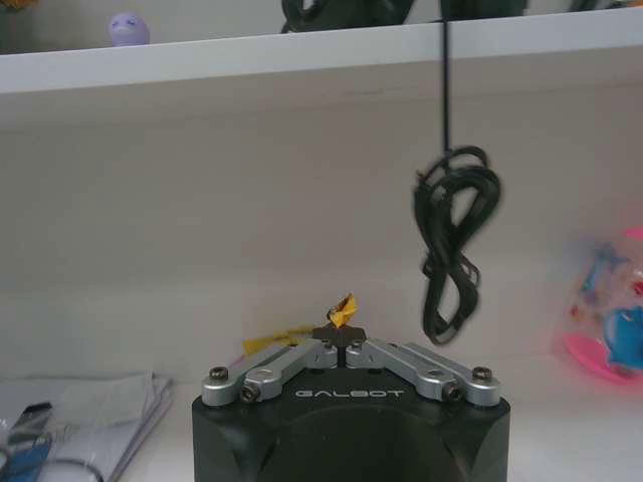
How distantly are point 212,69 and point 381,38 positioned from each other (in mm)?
95

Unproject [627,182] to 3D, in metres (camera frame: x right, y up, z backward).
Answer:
(0.373, 0.075, -0.468)

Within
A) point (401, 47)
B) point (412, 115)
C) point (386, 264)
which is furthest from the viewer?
point (386, 264)

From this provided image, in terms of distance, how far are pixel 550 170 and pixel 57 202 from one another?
591 mm

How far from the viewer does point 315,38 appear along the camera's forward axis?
214mm

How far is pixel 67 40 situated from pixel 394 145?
0.368m

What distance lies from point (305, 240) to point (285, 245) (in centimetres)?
2.6

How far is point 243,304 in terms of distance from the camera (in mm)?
512

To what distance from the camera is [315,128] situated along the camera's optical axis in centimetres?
44.8

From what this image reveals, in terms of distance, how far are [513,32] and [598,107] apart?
31.1 cm

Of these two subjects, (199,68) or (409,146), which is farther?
(409,146)

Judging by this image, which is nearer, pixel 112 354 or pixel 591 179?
pixel 591 179

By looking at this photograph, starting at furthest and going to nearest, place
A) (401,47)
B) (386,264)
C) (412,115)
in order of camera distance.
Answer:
(386,264)
(412,115)
(401,47)

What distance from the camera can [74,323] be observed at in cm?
51.7

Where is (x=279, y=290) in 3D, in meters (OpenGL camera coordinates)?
(-0.047, -0.059, -0.506)

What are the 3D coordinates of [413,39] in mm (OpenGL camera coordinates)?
(53, 112, -214)

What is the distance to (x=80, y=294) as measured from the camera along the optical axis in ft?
1.659

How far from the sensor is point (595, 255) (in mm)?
493

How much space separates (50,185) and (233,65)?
0.367m

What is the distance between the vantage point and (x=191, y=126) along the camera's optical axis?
44.7 centimetres

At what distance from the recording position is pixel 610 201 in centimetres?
47.5

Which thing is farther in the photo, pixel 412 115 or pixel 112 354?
pixel 112 354

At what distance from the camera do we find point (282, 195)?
0.471 meters
